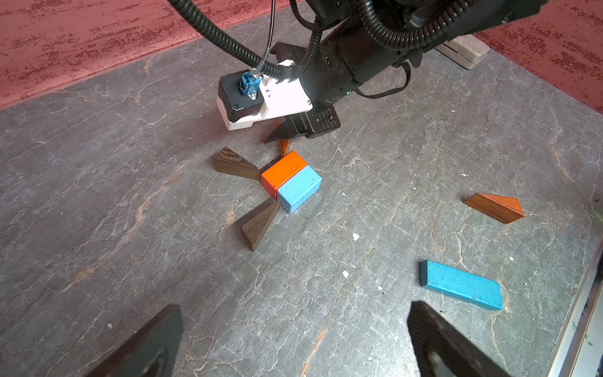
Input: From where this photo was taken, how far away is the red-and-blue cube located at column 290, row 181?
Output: about 30.6 cm
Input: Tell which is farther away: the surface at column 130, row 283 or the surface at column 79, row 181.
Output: the surface at column 79, row 181
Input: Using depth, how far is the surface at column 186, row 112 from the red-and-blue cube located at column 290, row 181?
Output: about 21.5 cm
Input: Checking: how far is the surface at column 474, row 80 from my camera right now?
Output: about 50.4 cm
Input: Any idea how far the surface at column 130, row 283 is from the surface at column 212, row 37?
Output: about 25.7 cm
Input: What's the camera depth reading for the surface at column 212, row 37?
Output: about 14.9 cm
